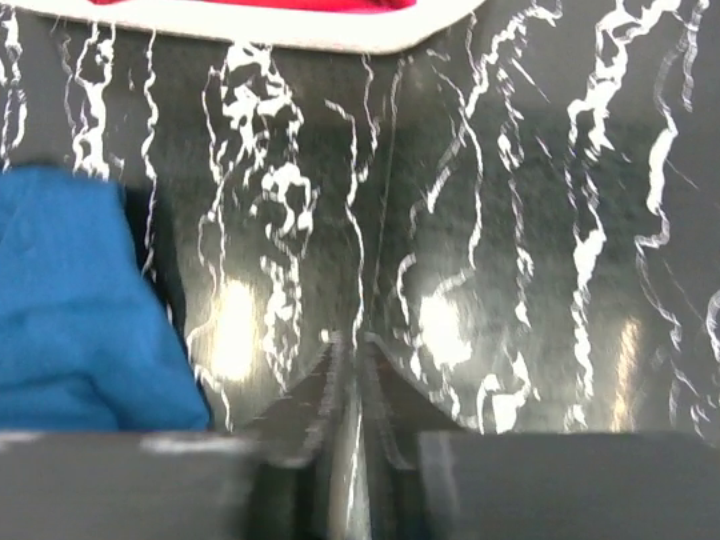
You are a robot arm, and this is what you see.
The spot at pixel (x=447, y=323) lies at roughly 33 centimetres from the camera.
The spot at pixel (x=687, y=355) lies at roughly 32 centimetres from the camera.
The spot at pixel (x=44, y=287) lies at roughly 30 centimetres from the camera.
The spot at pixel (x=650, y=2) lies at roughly 31 centimetres from the camera.
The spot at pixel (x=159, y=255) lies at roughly 34 centimetres from the camera.
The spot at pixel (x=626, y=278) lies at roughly 32 centimetres from the camera.
